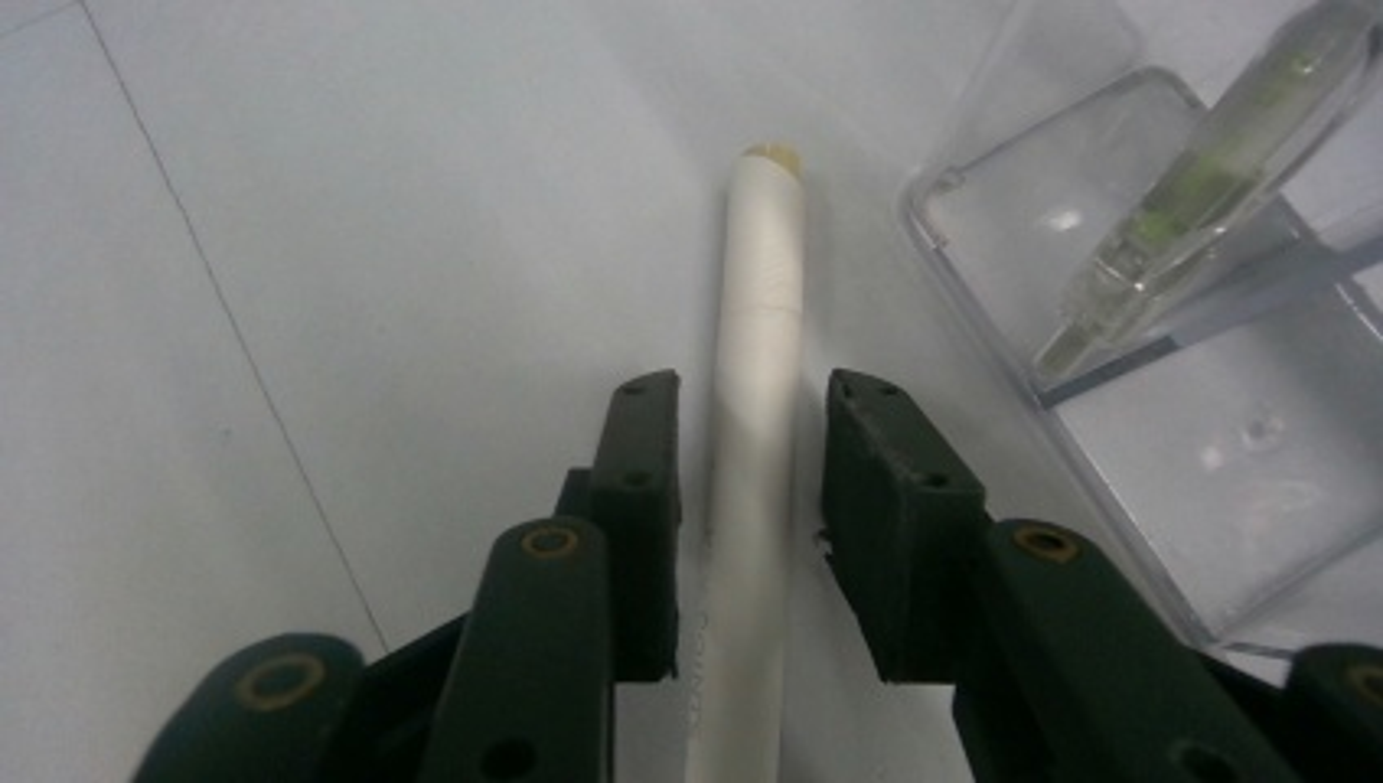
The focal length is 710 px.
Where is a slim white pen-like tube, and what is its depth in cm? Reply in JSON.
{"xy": [735, 676], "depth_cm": 9.6}
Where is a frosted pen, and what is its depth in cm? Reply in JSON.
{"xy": [1293, 92], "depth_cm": 5.7}
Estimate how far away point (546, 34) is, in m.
0.131
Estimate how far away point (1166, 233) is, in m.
0.076
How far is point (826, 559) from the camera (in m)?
0.107
